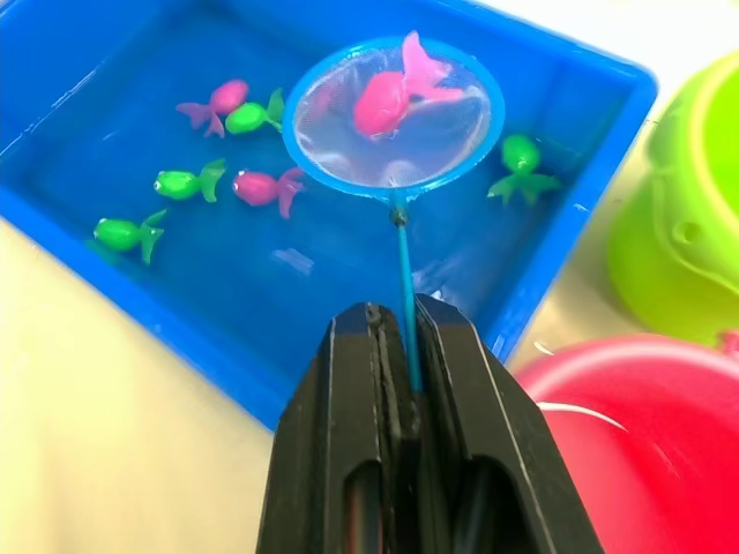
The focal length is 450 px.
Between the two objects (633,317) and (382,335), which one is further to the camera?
(633,317)

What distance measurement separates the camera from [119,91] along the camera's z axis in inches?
10.57

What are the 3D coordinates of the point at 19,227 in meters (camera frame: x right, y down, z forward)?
(-0.137, -0.018, 0.174)

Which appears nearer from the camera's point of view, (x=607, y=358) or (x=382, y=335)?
(x=382, y=335)

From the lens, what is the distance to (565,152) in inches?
8.39

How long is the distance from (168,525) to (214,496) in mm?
23

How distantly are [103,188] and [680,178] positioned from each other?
10.49 inches

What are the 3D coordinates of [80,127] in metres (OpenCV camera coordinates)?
(-0.169, -0.086, 0.262)

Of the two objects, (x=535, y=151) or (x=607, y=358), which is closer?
(x=607, y=358)

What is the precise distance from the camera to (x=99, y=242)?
0.229 meters

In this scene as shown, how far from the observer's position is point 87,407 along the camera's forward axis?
21.8cm

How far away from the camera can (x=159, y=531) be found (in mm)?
195

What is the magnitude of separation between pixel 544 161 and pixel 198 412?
0.204 m

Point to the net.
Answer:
[394,115]

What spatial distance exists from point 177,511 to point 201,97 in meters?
0.218

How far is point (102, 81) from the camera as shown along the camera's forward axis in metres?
0.266

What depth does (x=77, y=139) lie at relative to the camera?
25.9 centimetres

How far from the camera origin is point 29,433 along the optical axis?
21.7 cm
